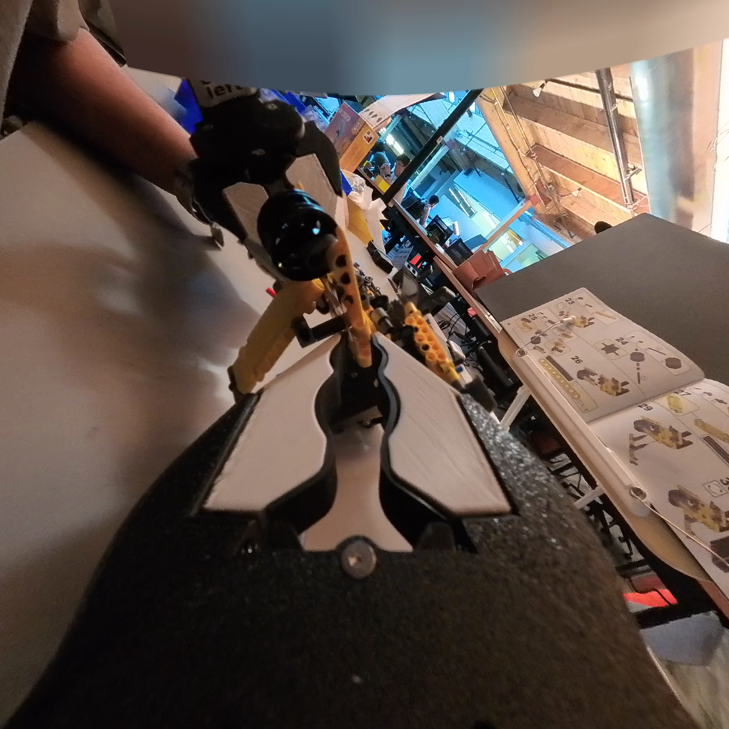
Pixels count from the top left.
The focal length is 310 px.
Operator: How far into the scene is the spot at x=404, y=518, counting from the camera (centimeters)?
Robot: The distance from the camera to the spot at x=404, y=518 is 7.5 cm.
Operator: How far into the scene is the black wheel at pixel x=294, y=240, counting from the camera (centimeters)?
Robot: The distance from the camera to the black wheel at pixel x=294, y=240 is 11.5 cm.
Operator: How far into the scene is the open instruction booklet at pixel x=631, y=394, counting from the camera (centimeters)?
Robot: The distance from the camera to the open instruction booklet at pixel x=631, y=394 is 33.7 cm.
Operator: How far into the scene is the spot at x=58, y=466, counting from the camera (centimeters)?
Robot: The distance from the camera to the spot at x=58, y=466 is 13.0 cm.
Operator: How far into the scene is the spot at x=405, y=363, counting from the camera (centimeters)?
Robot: The distance from the camera to the spot at x=405, y=363 is 11.0 cm.
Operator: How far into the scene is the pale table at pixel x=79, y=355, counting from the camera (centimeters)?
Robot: The distance from the camera to the pale table at pixel x=79, y=355 is 16.4 cm.
